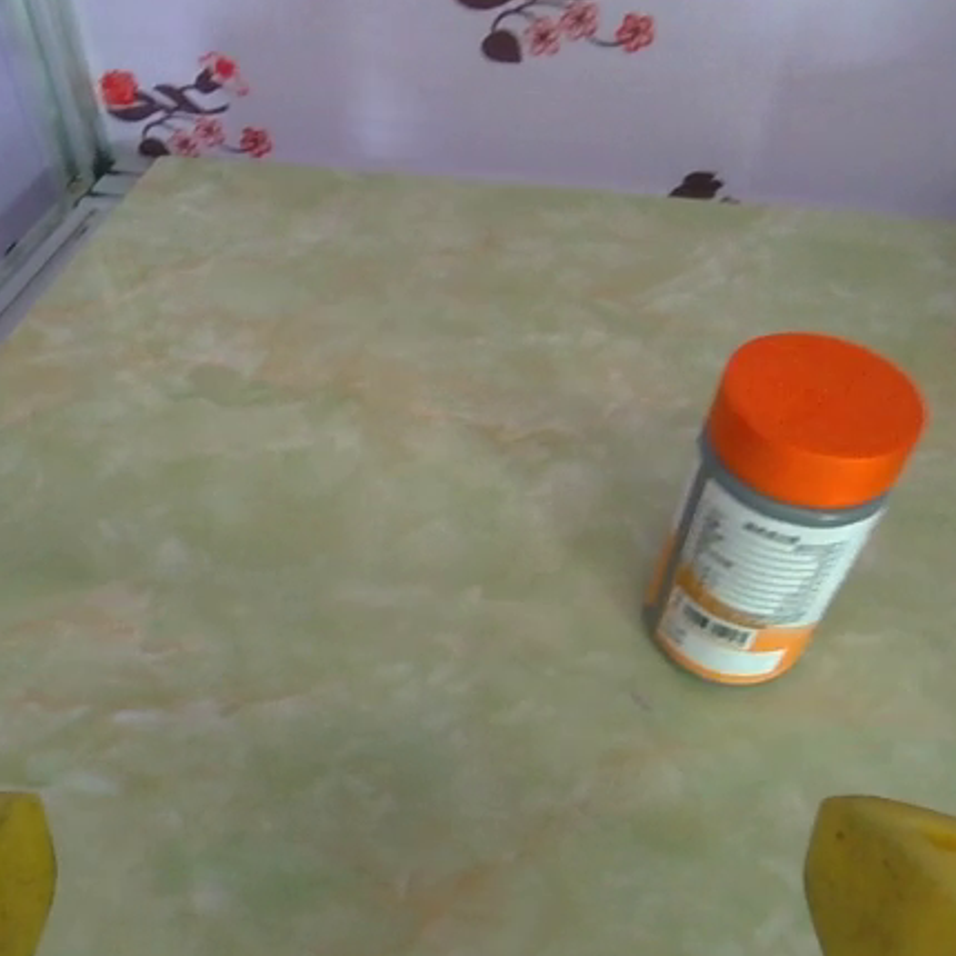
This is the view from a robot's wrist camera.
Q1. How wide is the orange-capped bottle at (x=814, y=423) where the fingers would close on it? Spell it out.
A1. Five centimetres

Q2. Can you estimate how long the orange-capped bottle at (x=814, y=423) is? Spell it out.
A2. Eleven centimetres

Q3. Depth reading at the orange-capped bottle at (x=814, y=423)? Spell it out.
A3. Twenty-two centimetres

